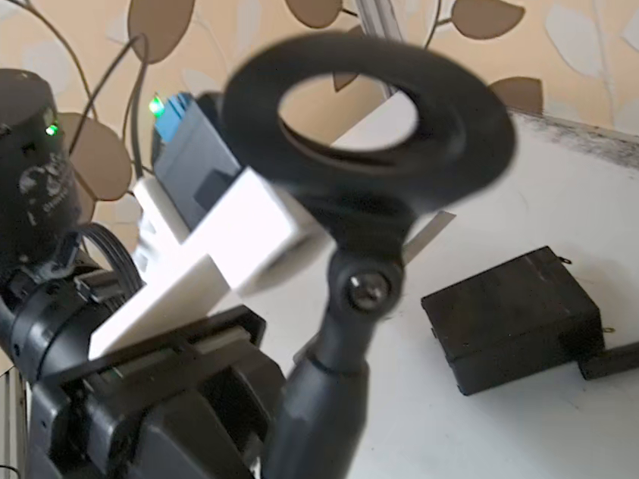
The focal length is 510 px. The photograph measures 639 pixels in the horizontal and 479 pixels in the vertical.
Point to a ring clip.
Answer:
(363, 114)

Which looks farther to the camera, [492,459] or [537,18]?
[537,18]

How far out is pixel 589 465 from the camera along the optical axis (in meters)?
0.370

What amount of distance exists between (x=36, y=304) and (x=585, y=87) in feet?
1.873

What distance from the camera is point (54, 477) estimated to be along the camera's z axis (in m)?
0.142

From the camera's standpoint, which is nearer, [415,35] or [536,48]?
[536,48]

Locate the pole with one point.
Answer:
(324, 421)

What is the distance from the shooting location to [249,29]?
0.714 meters

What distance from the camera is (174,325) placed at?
0.572 ft

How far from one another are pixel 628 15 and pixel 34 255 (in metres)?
0.522

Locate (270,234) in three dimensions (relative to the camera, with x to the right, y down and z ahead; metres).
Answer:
(-0.013, -0.001, 0.127)

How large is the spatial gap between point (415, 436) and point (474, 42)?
451 millimetres

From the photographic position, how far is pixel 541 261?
0.438 m

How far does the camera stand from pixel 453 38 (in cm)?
69.9

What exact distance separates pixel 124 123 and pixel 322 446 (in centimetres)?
62.7

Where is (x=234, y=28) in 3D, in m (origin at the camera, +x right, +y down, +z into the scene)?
(-0.119, -0.264, 0.703)

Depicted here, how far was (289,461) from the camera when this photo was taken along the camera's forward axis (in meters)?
0.140

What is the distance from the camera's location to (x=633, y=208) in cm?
50.5

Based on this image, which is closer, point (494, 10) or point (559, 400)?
point (559, 400)
